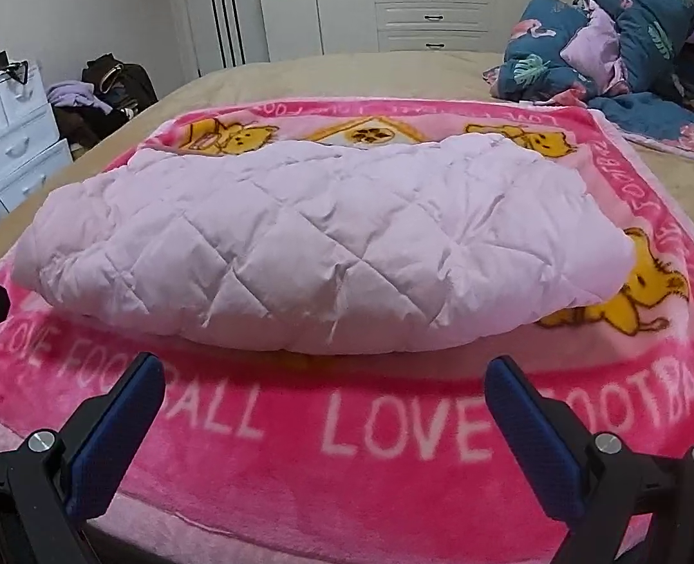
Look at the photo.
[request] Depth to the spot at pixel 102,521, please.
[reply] 21.5 cm
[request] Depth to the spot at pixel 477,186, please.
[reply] 32.8 cm
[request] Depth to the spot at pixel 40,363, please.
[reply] 31.2 cm
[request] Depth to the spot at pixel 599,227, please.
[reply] 24.6 cm
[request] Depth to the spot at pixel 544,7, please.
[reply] 92.0 cm
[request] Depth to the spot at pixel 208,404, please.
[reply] 28.9 cm
